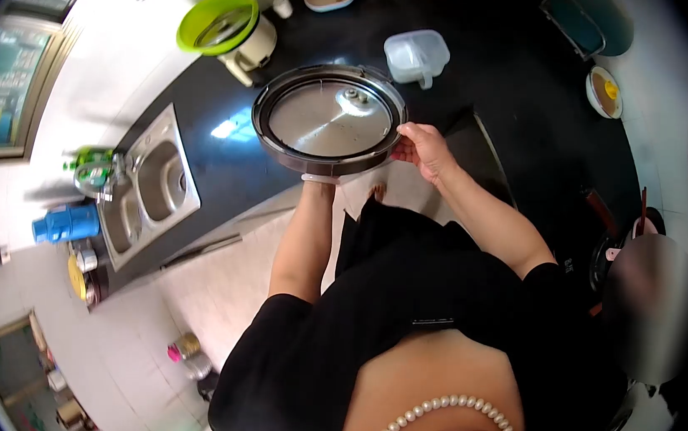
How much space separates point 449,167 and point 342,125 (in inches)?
7.90

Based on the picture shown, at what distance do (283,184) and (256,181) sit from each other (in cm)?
7.5

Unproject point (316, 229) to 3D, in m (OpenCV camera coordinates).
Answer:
(-0.044, 0.023, 0.411)

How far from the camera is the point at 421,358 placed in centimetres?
16.9

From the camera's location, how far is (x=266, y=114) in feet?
1.346

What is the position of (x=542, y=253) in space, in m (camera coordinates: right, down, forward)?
(0.264, 0.049, 0.263)

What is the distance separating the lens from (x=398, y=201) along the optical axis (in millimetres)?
1277

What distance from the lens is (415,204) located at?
4.173ft

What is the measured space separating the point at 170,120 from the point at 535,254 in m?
0.998

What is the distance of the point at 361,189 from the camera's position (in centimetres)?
130.6

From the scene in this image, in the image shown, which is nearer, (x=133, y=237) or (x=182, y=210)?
(x=182, y=210)

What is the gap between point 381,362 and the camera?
0.564 feet

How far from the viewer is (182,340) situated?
1508 mm

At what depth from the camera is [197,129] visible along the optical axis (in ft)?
2.138

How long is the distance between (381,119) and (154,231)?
816 millimetres

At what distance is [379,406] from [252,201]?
0.602 m

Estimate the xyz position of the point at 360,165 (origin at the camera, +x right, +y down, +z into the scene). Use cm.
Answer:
(2.5, -7.8, 39.2)

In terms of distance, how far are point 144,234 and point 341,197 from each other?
0.941m

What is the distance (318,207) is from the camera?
0.427m
